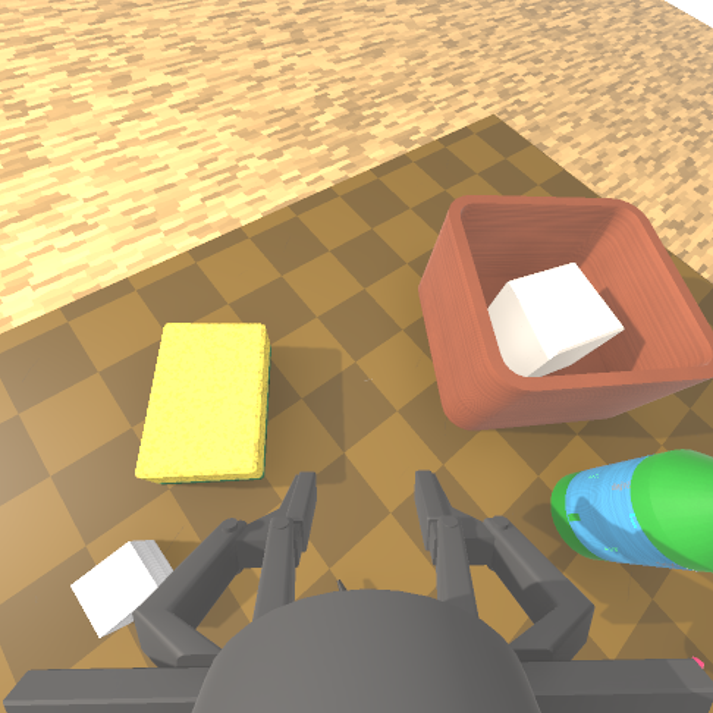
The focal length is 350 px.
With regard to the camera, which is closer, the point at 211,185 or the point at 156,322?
the point at 156,322

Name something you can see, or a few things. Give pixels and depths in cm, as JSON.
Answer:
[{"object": "sponge", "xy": [207, 405], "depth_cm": 19.2}, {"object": "bin", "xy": [611, 266], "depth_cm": 25.1}, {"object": "bottle", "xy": [672, 511], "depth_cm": 13.8}, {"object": "cube", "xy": [121, 584], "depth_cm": 15.6}]

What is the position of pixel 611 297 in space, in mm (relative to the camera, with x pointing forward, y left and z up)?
(251, -186, 42)

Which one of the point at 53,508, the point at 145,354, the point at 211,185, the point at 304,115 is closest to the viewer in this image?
the point at 53,508

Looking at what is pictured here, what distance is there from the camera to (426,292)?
0.260 m

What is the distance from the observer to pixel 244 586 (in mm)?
181

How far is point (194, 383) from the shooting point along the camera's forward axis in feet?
0.648

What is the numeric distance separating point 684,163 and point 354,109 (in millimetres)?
1822

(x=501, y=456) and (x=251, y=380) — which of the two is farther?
(x=501, y=456)

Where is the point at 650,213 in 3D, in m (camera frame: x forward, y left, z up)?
(1.693, -1.438, 0.690)

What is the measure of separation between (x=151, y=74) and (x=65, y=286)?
1243mm

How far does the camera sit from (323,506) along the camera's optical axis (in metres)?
0.201

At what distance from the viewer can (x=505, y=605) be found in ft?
0.608

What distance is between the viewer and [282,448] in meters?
0.215

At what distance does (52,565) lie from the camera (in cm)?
17.9

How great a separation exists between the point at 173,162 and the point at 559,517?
183.0 centimetres

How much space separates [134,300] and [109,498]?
0.432ft

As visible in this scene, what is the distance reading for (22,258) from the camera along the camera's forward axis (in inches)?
49.47
